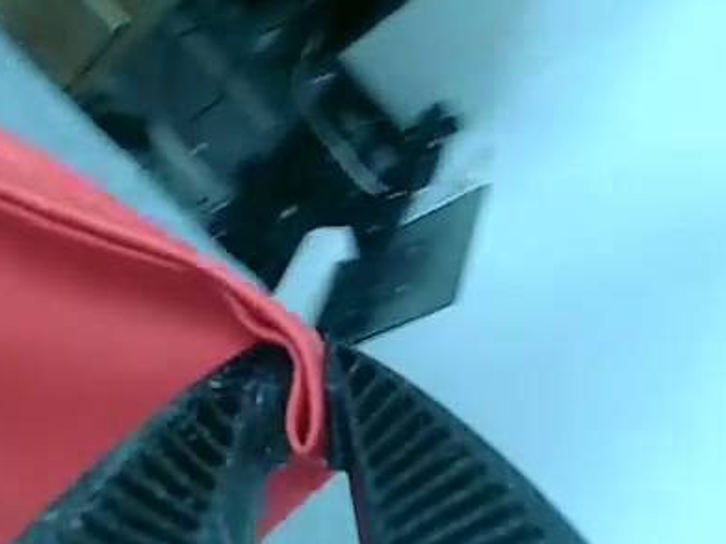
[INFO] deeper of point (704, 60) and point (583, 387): Point (704, 60).
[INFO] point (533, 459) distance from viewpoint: 0.95 m.
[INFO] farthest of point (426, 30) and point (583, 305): Point (426, 30).
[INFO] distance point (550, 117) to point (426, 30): 0.53 m.
